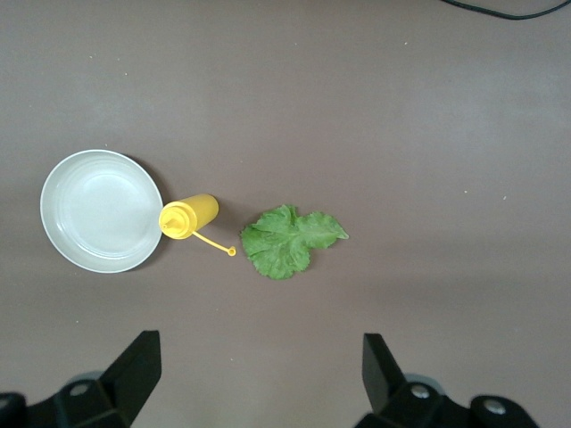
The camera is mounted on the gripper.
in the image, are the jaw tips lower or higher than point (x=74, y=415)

The jaw tips are higher in the image.

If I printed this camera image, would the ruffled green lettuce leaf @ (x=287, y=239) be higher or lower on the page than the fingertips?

The ruffled green lettuce leaf @ (x=287, y=239) is higher in the camera image.

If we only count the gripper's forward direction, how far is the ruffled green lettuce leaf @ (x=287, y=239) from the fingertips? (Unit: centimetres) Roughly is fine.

Estimated 39 cm.

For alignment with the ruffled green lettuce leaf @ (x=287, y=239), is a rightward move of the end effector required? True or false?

true

